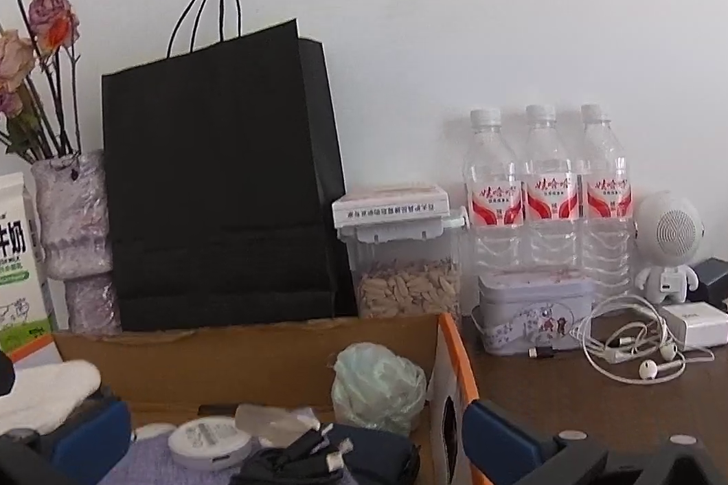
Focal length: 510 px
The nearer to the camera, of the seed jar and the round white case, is the round white case.
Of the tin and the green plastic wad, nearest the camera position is the green plastic wad.
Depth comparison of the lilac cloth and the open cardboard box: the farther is the open cardboard box.
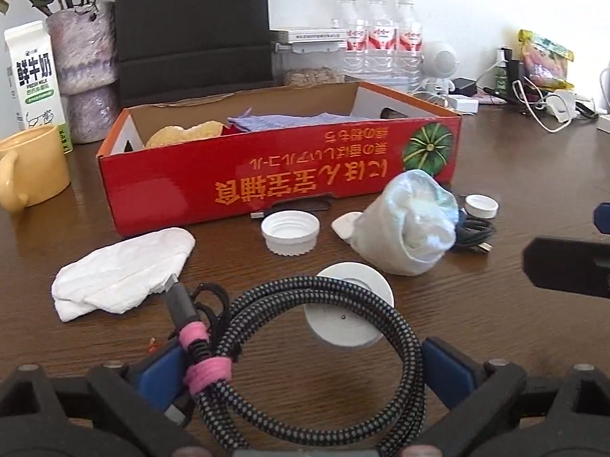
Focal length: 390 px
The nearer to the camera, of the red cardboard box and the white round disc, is the white round disc.
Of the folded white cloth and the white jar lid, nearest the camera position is the folded white cloth.
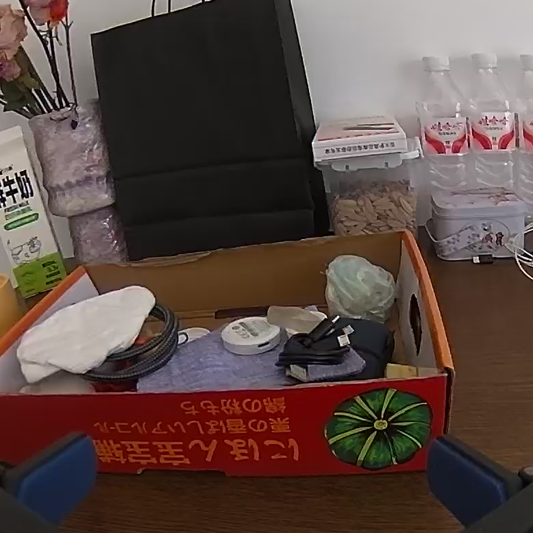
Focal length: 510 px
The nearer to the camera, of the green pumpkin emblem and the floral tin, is the green pumpkin emblem.
